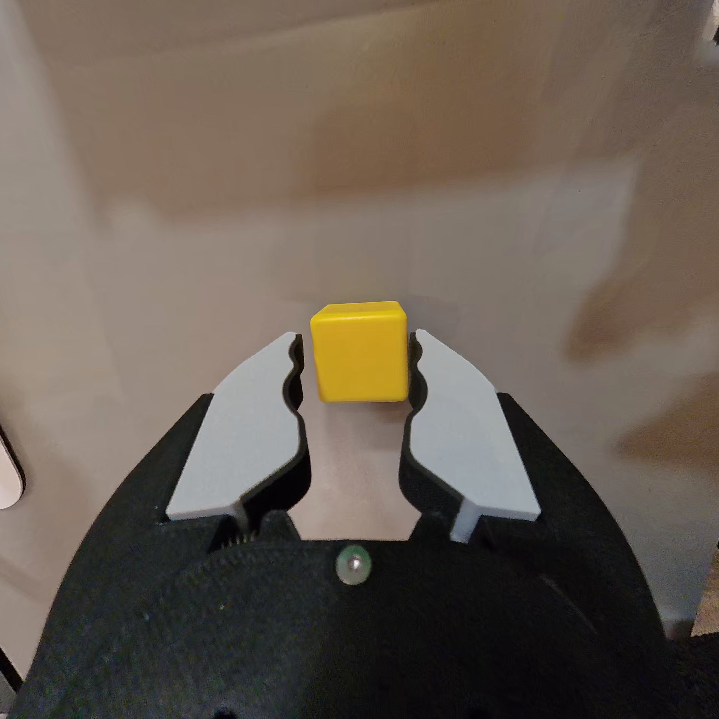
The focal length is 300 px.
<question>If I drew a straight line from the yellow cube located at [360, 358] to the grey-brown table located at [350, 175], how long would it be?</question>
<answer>9.2 centimetres</answer>
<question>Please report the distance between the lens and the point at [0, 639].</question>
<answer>27.3 centimetres</answer>
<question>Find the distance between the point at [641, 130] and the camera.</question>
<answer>13.6 centimetres</answer>
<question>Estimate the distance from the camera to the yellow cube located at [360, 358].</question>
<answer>13.1 centimetres</answer>
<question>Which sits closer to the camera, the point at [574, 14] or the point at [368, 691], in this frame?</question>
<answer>the point at [368, 691]</answer>
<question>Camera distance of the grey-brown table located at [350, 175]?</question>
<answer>14.8 centimetres</answer>
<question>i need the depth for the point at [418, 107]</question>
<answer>13.8 centimetres</answer>
